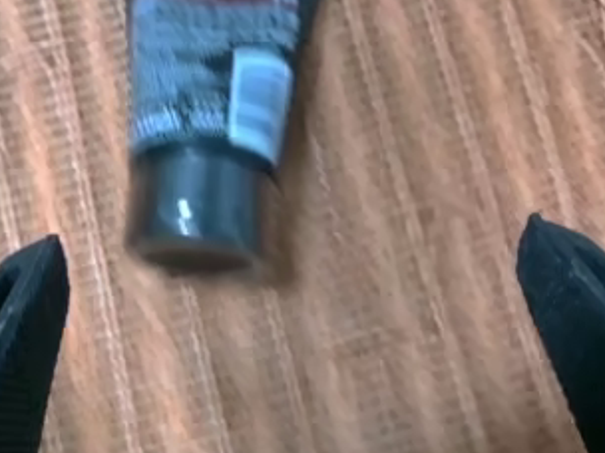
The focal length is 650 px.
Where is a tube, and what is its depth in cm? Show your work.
Location: (211, 84)
Endpoints: (130, 103), (291, 103)
Apparent size = 291 − 130 = 161 px
True size ≈ 5.2 cm
Distance = focal length × true size / apparent size = 650 × 5.2 / 161 = 21.0 cm
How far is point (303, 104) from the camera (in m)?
0.244
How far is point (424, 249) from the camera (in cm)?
24.0
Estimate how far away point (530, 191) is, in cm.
24.4
